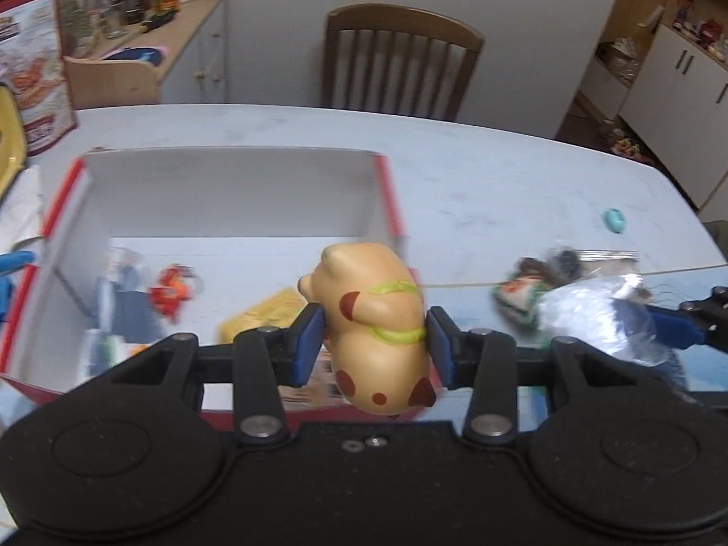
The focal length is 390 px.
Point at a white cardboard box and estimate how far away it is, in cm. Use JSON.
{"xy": [247, 216], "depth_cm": 35.9}
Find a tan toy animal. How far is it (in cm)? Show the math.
Position in the image: (369, 296)
Endpoints: (340, 243), (406, 408)
Apparent span = √((406 − 340)² + (408 − 243)²) = 178 px
Real span ≈ 7.0 cm
Depth = focal length × real span ÷ apparent span = 390 × 7.0 ÷ 178 = 15.3 cm
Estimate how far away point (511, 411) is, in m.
0.062
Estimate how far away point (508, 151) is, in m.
0.585
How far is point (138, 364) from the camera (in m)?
0.077
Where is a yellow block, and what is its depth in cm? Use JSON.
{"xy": [279, 310], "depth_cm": 29.6}
